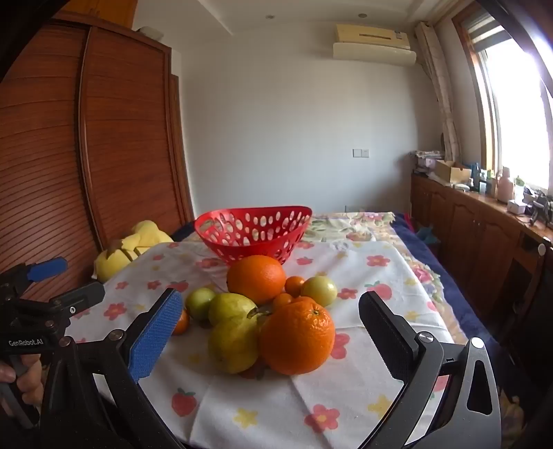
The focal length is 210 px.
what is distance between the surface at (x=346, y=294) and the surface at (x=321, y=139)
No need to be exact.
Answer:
77 inches
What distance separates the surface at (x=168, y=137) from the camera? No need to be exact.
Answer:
47 inches
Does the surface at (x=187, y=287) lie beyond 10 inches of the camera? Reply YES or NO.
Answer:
YES
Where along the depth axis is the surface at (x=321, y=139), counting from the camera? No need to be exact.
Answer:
77 inches
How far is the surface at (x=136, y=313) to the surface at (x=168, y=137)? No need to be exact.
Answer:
50 inches
